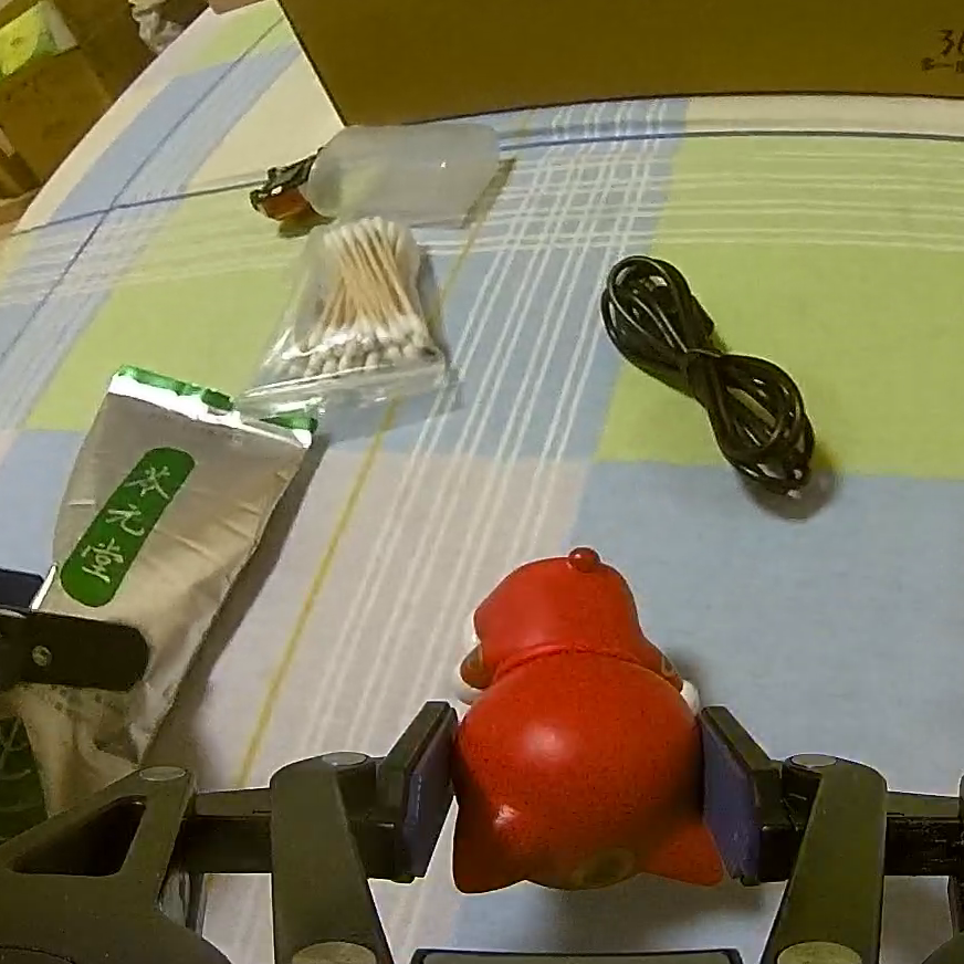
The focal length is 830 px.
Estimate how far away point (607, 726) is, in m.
0.121
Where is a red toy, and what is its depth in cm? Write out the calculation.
Position in the image: (579, 741)
Endpoints: (461, 722), (691, 714)
Size in pixels = sqrt((691 - 461)^2 + (722 - 714)^2) = 230 px
Real size ≈ 3.6 cm
Depth = focal length * real size / size in pixels = 830 * 3.6 / 230 = 13.0 cm
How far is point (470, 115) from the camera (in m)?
0.368
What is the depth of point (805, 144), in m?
0.300
